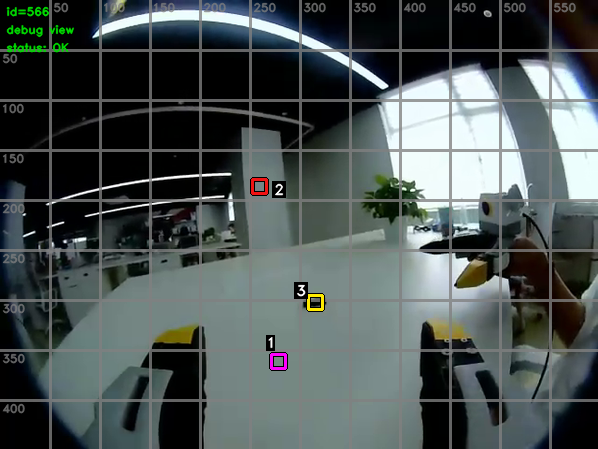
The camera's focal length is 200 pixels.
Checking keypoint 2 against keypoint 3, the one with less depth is keypoint 3.
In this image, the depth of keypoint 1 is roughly 7.5 in.
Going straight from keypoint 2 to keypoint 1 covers 110.4 in.
